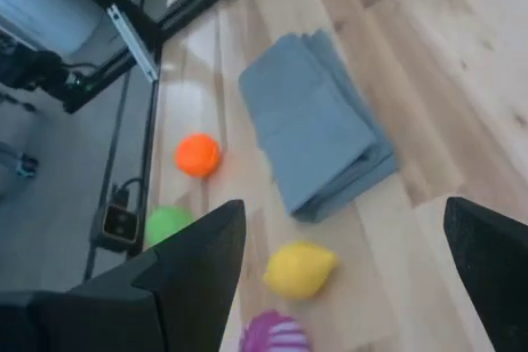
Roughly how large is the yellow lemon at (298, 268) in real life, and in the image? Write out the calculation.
Physical span ≈ 4.5 cm
Edges: (281, 295), (314, 245)
Span in the image = sqrt((314 - 281)^2 + (295 - 245)^2) = 60 px
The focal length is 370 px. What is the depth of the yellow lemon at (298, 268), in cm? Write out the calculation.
Distance = focal length * physical span / span in the image = 370 * 4.5 / 60 = 27.8 cm
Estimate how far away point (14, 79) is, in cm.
71.6
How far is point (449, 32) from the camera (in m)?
0.363
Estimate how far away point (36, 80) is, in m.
0.742
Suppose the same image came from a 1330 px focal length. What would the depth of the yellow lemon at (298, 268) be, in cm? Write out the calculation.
Distance = focal length * physical span / span in the image = 1330 * 4.5 / 60 = 99.8 cm
